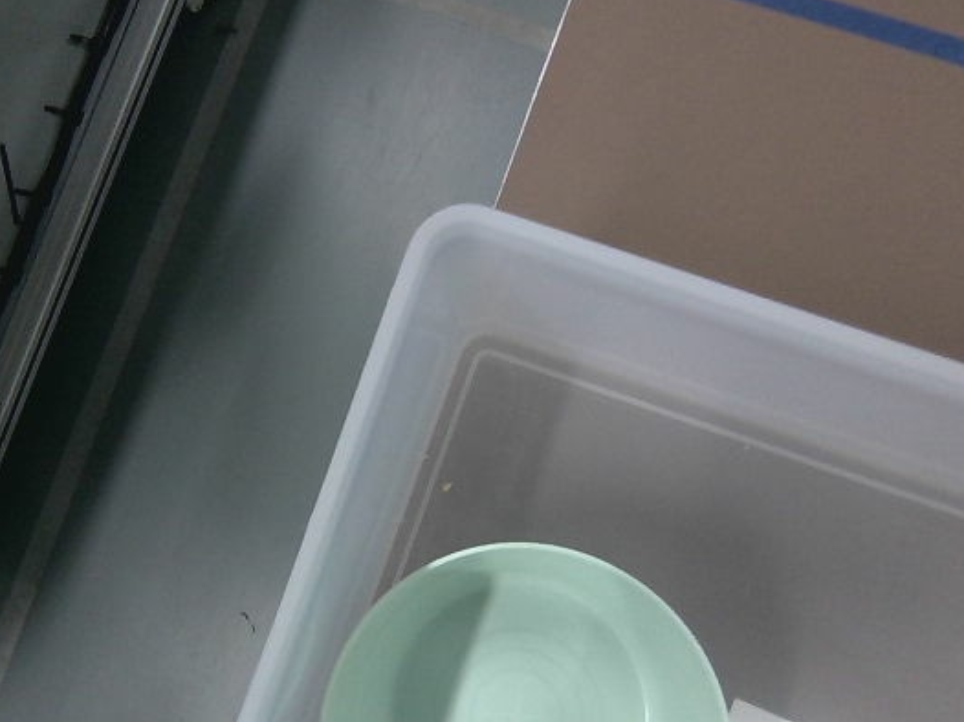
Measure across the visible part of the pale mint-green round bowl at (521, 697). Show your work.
Actual size ≈ 12.1 cm
Opposite edges: (327, 693), (721, 693)
Size in pixels = 721 - 327 = 394 px
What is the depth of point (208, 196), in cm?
119.6
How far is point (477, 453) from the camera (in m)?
0.304
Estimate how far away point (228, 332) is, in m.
1.172
